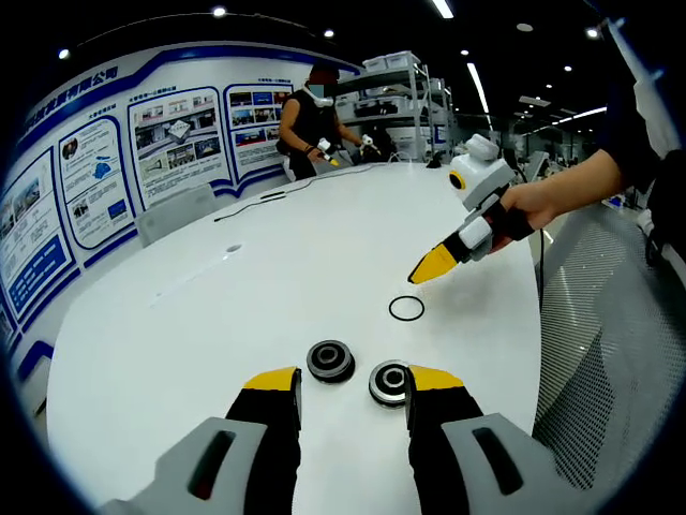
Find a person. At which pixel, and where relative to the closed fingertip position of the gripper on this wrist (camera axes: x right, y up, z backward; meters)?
(312,107), offset (-0.258, 1.116, -1.158)

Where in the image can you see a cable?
(258, 205)

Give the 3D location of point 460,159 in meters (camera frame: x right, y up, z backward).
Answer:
(0.128, 0.120, -0.220)

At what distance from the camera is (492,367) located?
0.557ft

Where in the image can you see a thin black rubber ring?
(406, 307)

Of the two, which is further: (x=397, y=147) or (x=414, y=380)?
(x=397, y=147)

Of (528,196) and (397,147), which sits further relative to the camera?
(397,147)

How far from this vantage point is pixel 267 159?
2.226 meters

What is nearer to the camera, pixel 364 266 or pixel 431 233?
pixel 364 266

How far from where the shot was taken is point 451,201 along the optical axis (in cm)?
61.9

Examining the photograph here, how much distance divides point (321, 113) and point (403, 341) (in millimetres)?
1594

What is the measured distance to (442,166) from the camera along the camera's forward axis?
1.341 meters

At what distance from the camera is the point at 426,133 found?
2700 millimetres

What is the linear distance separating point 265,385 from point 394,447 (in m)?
0.119

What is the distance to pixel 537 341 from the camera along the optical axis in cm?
17.7

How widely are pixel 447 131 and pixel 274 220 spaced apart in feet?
10.838

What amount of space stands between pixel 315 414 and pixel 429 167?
4.687 ft

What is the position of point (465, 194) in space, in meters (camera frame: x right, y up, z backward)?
(0.144, 0.085, -0.247)

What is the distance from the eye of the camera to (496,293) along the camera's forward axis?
0.258m

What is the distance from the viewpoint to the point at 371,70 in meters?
1.890
